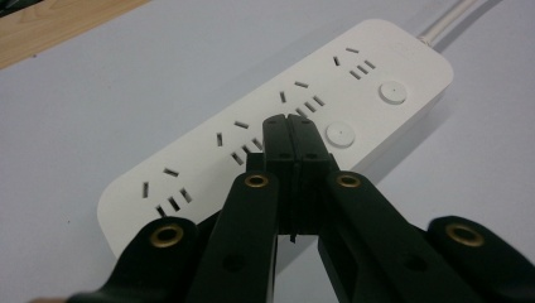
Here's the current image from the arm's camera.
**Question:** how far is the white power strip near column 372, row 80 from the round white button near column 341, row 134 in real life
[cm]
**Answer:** About 4.4cm.

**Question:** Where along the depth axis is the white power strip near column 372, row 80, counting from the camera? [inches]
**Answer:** Somewhere near 6.2in.

